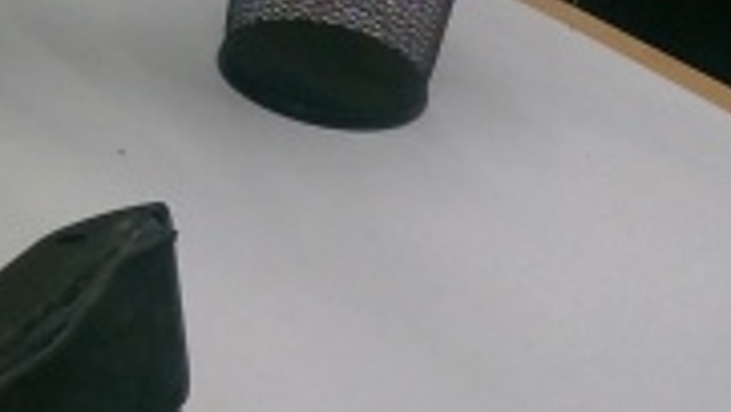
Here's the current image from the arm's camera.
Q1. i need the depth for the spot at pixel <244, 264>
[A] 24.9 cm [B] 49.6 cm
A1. A

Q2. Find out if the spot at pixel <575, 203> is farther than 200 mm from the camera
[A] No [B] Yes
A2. B

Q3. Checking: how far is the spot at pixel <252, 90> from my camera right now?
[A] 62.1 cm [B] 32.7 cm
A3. B

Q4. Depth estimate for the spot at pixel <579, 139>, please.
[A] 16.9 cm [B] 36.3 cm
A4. B

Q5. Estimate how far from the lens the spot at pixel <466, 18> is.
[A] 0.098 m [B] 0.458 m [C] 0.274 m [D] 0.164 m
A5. B

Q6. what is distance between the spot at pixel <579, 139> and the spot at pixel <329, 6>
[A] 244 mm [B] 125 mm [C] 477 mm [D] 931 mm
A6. B

